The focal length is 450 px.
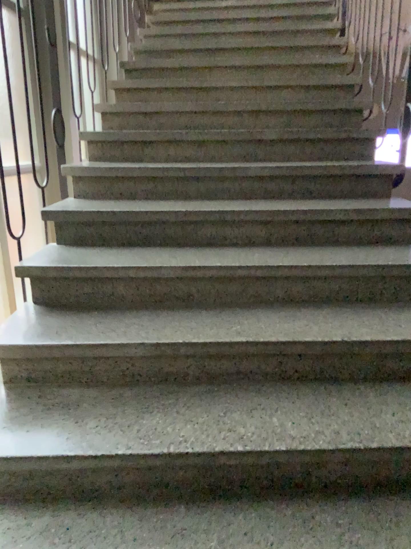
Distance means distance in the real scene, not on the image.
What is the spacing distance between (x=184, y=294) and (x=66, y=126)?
1.11m

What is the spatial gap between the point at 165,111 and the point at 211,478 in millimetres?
2114

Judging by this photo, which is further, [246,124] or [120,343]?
[246,124]

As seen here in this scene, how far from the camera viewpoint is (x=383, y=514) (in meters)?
1.13

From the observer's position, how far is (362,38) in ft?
9.47

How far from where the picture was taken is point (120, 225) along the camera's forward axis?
1917 millimetres

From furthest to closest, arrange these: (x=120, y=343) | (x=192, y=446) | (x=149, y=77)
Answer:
(x=149, y=77) > (x=120, y=343) > (x=192, y=446)

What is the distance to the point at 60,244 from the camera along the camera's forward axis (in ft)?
6.49

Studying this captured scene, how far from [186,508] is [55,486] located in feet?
1.14

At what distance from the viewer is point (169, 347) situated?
140 cm

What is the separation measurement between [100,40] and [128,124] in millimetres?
822

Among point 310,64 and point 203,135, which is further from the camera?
point 310,64

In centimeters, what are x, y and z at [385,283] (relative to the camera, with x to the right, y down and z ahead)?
(67, 5, 166)

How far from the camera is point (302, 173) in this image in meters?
2.17

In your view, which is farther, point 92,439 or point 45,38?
point 45,38

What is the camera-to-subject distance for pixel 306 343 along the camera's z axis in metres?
1.39

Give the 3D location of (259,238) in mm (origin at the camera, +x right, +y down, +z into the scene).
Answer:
(231, -129, 1913)

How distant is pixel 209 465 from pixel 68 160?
5.31 ft

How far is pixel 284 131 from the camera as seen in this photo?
250 cm

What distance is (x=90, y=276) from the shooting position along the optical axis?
1.63 m

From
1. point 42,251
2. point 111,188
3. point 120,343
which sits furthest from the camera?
point 111,188

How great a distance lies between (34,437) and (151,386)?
39 centimetres

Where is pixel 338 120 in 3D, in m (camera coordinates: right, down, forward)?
(0.76, -0.84, 2.56)
